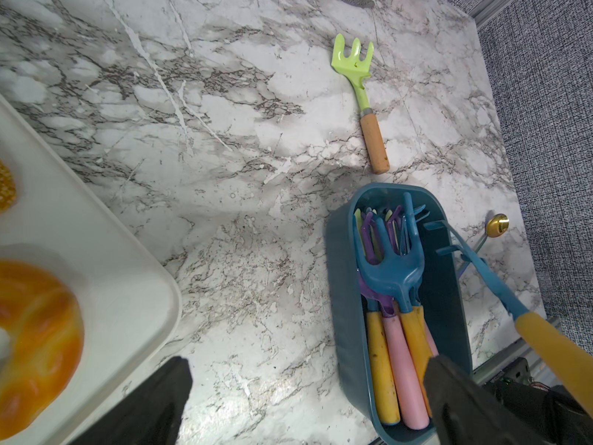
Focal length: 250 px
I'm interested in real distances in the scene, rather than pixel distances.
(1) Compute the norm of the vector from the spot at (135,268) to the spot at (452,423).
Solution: 8.8 in.
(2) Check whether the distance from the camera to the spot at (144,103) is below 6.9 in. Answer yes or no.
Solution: No.
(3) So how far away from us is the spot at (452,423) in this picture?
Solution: 3.0 in.
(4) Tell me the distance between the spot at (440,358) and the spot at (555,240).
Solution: 27.7 in.
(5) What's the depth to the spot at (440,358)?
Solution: 3.4 in.
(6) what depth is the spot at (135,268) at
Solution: 8.1 in.
